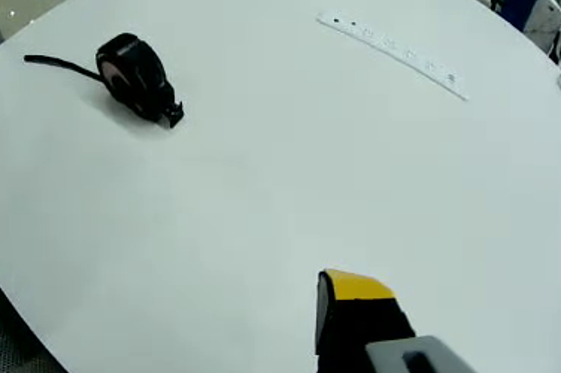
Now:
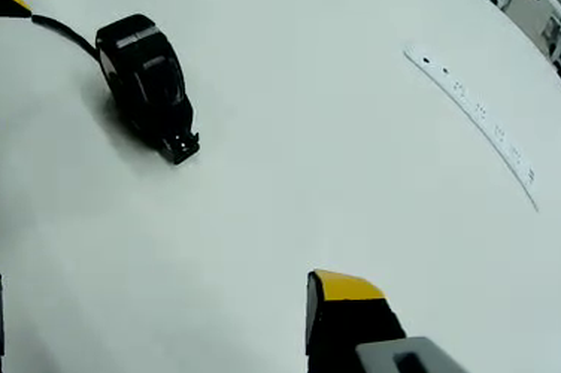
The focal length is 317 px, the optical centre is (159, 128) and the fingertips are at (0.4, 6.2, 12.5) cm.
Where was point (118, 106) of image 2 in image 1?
[118, 101]
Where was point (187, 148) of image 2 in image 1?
[176, 115]
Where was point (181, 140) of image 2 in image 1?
[171, 111]
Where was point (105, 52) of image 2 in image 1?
[108, 62]
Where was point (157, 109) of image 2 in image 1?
[151, 92]
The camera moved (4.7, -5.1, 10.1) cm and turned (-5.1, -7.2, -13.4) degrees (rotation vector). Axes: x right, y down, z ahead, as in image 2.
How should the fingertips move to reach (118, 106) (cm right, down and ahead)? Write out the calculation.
In image 1: (118, 101)
Lens distortion: small
With the camera's turn undone = (118, 101) rotated by (5.1, 7.2, 13.4) degrees = (168, 69)
Parallax in x = 168 - 118 = 50 px
Pixels from centre = 168 - 159 = 9 px
Depth = (focal length * move right - pixels from centre * move ahead) / parallax = (317 * 4.7 - 9 * 10.1) / 50 = (1489.9 - 90.9) / 50 = 1399 / 50 = 28.0 cm
Right of the camera = (x - centre x) * depth / focal length = (118 - 159) * 28.0 / 317 = -3.6 cm
Down from the camera = (y - centre y) * depth / focal length = (106 - 128) * 28.0 / 317 = -1.9 cm
Offset = (right, down, depth) - fingertips = (-3.6, -1.9, 28.0) - (0.4, 6.2, 12.5) = (-4.0, -8.1, 15.5) cm
If I closed now, would that point be between the fingertips? no
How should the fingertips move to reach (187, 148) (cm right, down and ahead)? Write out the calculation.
In image 1: (176, 115)
Lens distortion: small
With the camera's turn undone = (176, 115) rotated by (5.1, 7.2, 13.4) degrees = (222, 95)
Parallax in y = 95 - 148 = -53 px
Pixels from centre = 95 - 128 = -33 px
Depth = (focal length * move down - pixels from centre * move ahead) / parallax = (317 * (-5.1) - (-33) * 10.1) / (-53) = (-1616.7 - (-333.3)) / (-53) = -1283.4 / (-53) = 24.2 cm
Right of the camera = (x - centre x) * depth / focal length = (187 - 159) * 24.2 / 317 = 2.1 cm
Down from the camera = (y - centre y) * depth / focal length = (148 - 128) * 24.2 / 317 = 1.5 cm
Offset = (right, down, depth) - fingertips = (2.1, 1.5, 24.2) - (0.4, 6.2, 12.5) = (1.7, -4.7, 11.7) cm
If I closed now, would that point be between the fingertips? no
